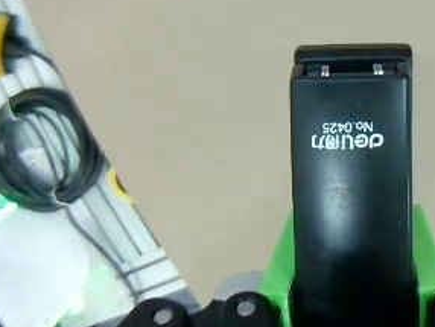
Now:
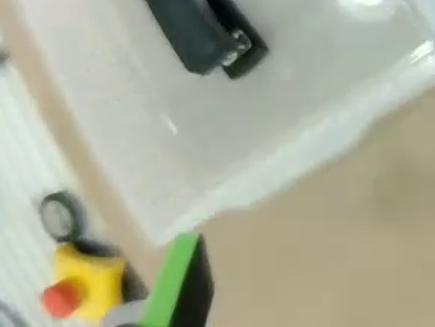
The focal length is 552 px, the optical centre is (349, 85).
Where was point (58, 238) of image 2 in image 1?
out of view
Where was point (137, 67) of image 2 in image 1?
out of view
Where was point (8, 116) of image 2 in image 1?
out of view
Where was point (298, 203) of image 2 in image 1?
out of view
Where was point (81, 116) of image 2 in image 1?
out of view
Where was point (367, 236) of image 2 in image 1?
out of view
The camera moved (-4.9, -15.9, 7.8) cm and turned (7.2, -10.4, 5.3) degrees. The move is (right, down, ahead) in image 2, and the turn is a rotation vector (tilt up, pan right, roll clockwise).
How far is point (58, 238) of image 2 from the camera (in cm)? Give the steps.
Same point in image 1: out of view, so can't triangulate
Depth ≈ 55.7 cm
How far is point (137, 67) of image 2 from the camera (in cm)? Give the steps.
Same point in image 1: out of view, so can't triangulate
Depth ≈ 37.6 cm
